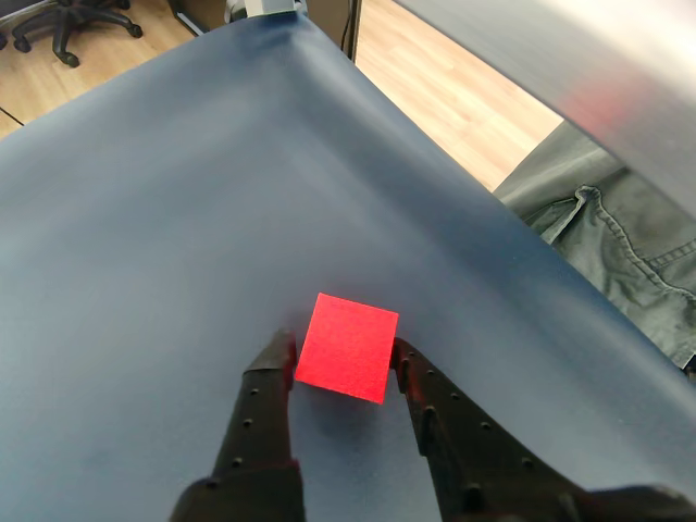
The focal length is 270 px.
Depth of the point at (89, 202) from the viewer? (in m) Round it. Digits only.
0.15
Not the pixel distance, the real one: how far is the point at (56, 411) from the point at (49, 310)? (in m) Round it. Digits only.
0.05
What's the camera's distance to the point at (49, 310)? (in m) Round it. Digits only.
0.13
What is the depth value of the point at (129, 204)? (in m) Round it. Digits only.
0.15
how far is the point at (457, 367) from the point at (129, 204) in real life
(in m) Round it. Digits only.
0.20
depth from camera for the point at (419, 257)
(in m) Round it. Digits only.
0.15
What is the depth value of the point at (397, 417)? (in m) Round it. Digits only.
0.13
